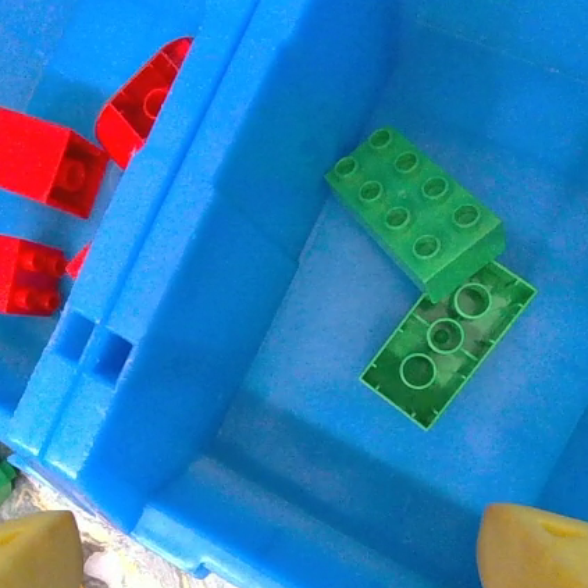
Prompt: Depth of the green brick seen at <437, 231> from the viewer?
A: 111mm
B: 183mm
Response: B

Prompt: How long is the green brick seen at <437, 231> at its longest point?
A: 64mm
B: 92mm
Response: A

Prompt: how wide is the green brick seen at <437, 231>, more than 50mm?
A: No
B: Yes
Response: A

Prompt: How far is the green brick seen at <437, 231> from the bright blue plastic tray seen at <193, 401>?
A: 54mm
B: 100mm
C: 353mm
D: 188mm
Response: B

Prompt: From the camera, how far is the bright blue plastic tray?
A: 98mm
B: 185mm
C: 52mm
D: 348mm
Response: B

